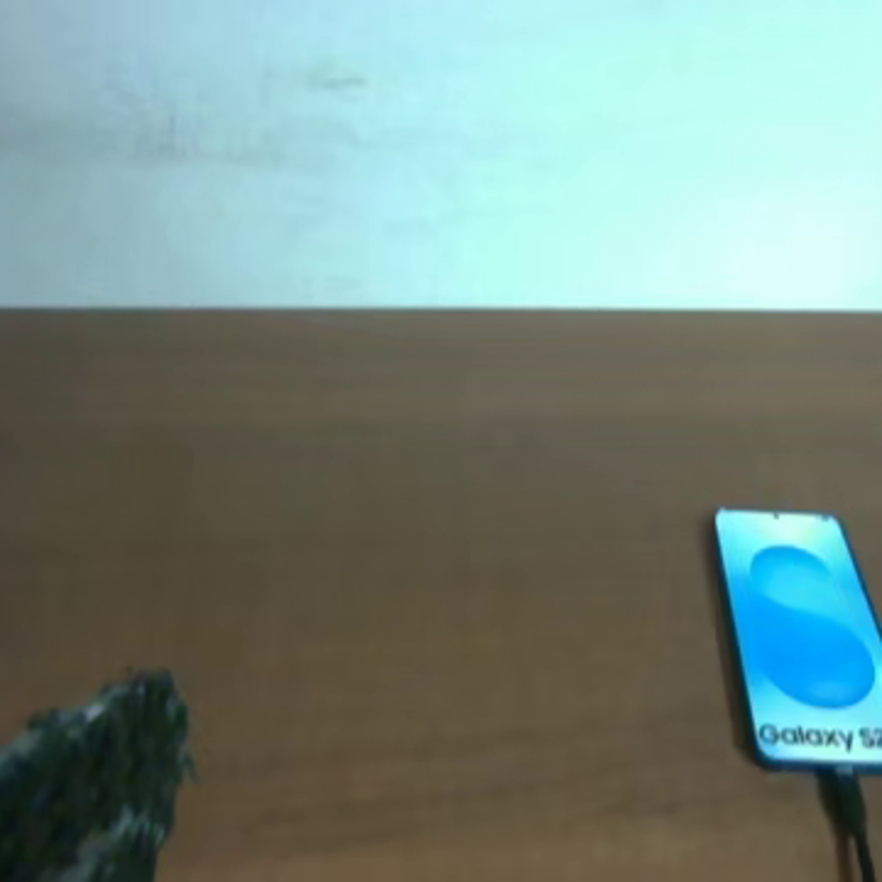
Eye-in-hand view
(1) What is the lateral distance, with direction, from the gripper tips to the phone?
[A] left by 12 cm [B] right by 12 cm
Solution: B
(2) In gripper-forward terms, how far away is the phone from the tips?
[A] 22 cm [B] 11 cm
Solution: A
